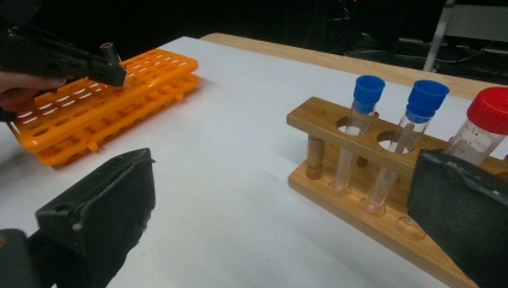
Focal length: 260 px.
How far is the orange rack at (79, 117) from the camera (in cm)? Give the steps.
Real span ≈ 23.5 cm
Opposite edges: (21, 144), (196, 64)
Span in pixels = √((196 − 21)² + (144 − 64)²) = 192 px
Depth = focal length × real span / span in pixels = 260 × 23.5 / 192 = 31.8 cm
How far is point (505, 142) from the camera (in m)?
0.265
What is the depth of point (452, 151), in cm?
13.0
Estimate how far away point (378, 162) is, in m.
0.161
